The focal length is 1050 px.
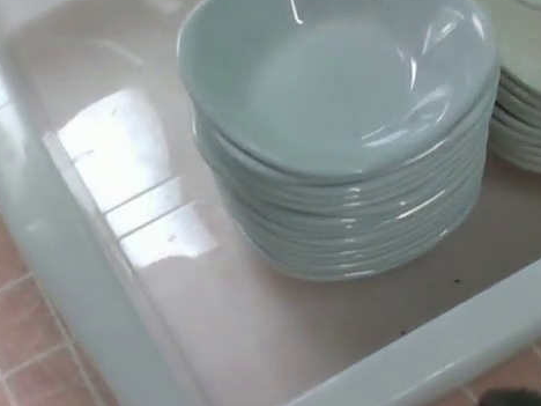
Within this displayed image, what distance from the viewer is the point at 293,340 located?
0.527 metres

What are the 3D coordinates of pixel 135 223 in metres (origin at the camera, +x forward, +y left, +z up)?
(0.571, 0.074, -0.011)

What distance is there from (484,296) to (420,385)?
0.128 ft

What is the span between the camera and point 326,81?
47.3 cm

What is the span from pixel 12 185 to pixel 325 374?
0.607 ft

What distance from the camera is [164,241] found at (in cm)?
56.4

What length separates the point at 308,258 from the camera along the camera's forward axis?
488 millimetres

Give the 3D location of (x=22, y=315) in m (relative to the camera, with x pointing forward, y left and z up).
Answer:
(0.552, 0.133, -0.060)

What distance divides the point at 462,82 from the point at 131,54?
0.250 metres

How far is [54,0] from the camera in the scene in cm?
63.6

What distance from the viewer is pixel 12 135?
438 millimetres

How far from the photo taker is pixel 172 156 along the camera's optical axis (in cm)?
59.0

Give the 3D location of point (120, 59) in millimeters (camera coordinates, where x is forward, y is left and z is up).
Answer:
(628, 90, 87)

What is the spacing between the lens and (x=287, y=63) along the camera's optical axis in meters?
0.477

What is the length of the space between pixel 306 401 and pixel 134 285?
0.206 m

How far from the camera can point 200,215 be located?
1.866ft

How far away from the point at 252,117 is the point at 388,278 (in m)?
0.130
